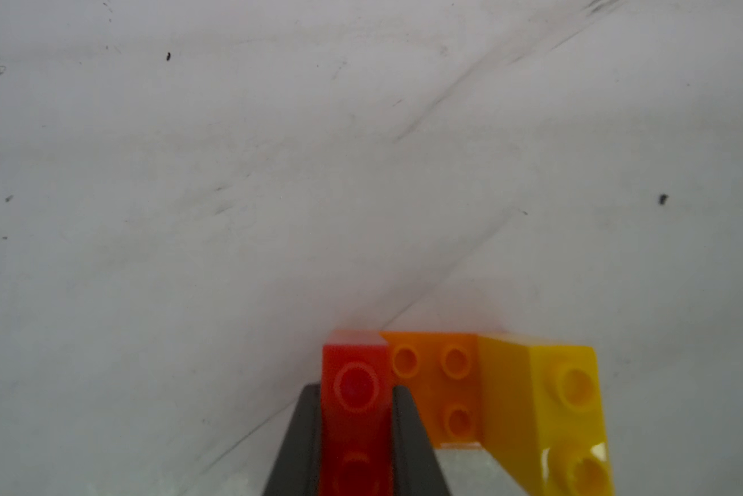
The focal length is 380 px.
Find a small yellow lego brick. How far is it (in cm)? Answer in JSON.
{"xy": [543, 431], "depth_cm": 8.5}
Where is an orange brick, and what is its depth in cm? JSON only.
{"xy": [432, 360], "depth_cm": 11.5}
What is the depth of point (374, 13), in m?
0.17
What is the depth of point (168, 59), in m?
0.16
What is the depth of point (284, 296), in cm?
13.6
